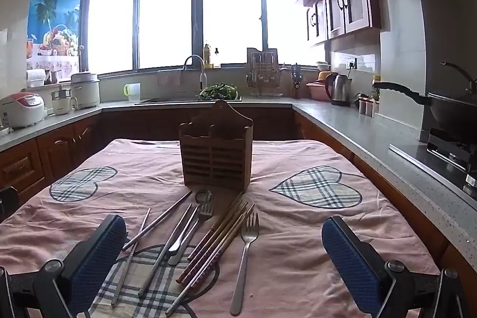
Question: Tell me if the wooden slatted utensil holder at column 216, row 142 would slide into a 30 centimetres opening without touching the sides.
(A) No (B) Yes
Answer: B

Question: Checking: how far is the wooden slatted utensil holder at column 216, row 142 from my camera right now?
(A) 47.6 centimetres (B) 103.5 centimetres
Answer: A

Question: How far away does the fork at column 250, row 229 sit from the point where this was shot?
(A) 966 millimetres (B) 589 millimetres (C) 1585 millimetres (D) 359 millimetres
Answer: D

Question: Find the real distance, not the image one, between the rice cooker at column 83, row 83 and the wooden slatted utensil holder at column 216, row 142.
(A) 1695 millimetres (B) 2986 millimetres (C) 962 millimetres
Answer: A

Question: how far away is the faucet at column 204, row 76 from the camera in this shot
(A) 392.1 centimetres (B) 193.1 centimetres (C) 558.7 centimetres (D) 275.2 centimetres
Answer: B

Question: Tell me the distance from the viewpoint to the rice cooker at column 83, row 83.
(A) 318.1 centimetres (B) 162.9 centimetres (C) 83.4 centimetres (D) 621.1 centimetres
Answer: B

